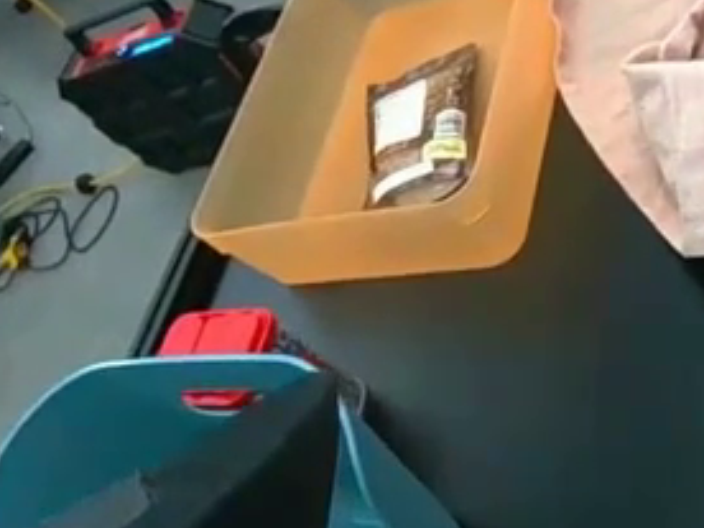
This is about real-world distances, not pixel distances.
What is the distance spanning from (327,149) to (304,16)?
95 mm

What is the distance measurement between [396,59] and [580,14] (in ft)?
0.46

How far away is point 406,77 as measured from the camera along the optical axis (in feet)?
1.79

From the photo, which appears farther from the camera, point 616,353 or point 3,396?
point 3,396

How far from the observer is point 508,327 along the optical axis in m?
0.40

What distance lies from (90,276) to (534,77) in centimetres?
219.4

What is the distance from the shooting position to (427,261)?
0.43 m

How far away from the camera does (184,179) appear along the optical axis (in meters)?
2.46

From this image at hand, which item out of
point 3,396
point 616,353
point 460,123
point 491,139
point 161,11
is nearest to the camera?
point 616,353

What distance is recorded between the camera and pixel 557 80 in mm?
455

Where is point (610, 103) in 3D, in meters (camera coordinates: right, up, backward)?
(0.139, 0.087, -0.429)

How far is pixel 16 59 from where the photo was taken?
379.2cm

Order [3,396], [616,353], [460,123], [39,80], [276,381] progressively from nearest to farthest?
[276,381], [616,353], [460,123], [3,396], [39,80]

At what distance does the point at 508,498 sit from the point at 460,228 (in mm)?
127

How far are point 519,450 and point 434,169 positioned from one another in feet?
0.56

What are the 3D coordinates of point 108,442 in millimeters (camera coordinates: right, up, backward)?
(-104, -78, -380)

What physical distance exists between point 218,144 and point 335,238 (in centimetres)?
191.5

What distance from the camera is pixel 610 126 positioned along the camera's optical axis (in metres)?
0.42

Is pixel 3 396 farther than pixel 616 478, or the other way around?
pixel 3 396

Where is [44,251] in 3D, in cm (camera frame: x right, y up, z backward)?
(-93.2, 4.0, -271.0)

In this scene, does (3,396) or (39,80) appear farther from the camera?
(39,80)

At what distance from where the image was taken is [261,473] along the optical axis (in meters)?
0.08

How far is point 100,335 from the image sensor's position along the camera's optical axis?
89.54 inches
